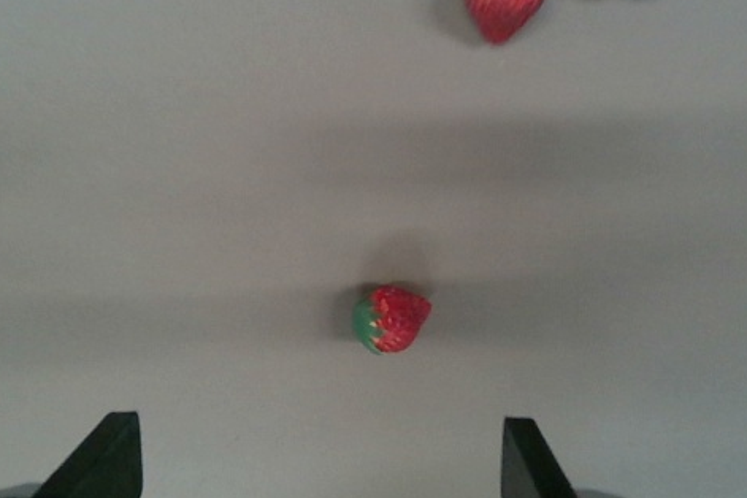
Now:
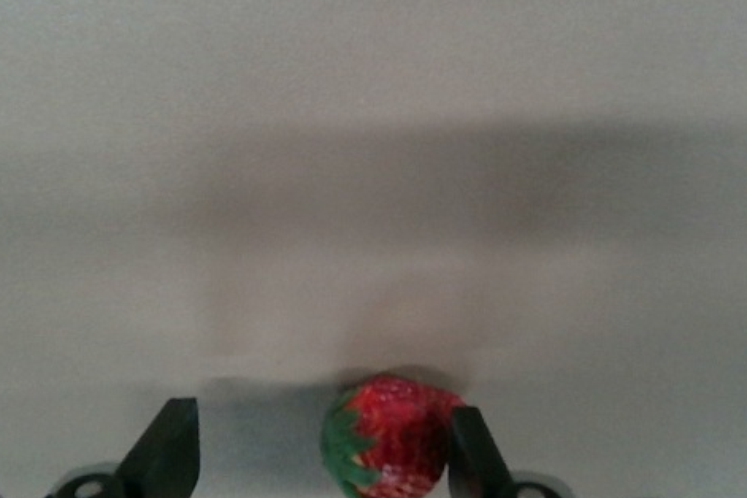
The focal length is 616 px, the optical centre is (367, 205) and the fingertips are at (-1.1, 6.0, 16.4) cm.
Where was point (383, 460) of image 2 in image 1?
[386, 324]
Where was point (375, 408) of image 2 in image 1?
[383, 299]
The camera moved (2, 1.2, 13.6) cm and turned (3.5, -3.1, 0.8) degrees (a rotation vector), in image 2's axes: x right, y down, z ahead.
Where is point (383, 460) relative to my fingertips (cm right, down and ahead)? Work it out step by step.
In image 1: (386, 324)
Lens distortion: small
Corrected for the turn = (386, 324) rotated by (-3.5, 3.1, -0.8) degrees = (422, 363)
Parallax in y = 363 - 460 = -97 px
Pixels from centre = 363 - 205 = 158 px
Depth = (focal length · move down - pixels from centre · move ahead) / parallax = (616 · 1.2 - 158 · 13.6) / (-97) = (739.2 - 2148.8) / (-97) = -1409.6 / (-97) = 14.5 cm
Right of the camera = (x - centre x) · depth / focal length = (383 - 367) · 14.5 / 616 = 0.4 cm
Down from the camera = (y - centre y) · depth / focal length = (460 - 205) · 14.5 / 616 = 6.0 cm
Offset = (right, down, depth) - fingertips = (0.4, 6.0, 14.5) - (-1.1, 6.0, 16.4) = (1.5, 0.0, -1.9) cm
Between the fingers? yes
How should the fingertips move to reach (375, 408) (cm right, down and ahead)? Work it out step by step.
In image 1: (383, 299)
Lens distortion: small
Corrected for the turn = (383, 299) rotated by (-3.5, 3.1, -0.8) degrees = (418, 338)
Parallax in y = 338 - 408 = -70 px
Pixels from centre = 338 - 205 = 133 px
Depth = (focal length · move down - pixels from centre · move ahead) / parallax = (616 · 1.2 - 133 · 13.6) / (-70) = (739.2 - 1808.8) / (-70) = -1069.6 / (-70) = 15.3 cm
Right of the camera = (x - centre x) · depth / focal length = (375 - 367) · 15.3 / 616 = 0.2 cm
Down from the camera = (y - centre y) · depth / focal length = (408 - 205) · 15.3 / 616 = 5.0 cm
Offset = (right, down, depth) - fingertips = (0.2, 5.0, 15.3) - (-1.1, 6.0, 16.4) = (1.3, -1.0, -1.1) cm
Between the fingers? maybe
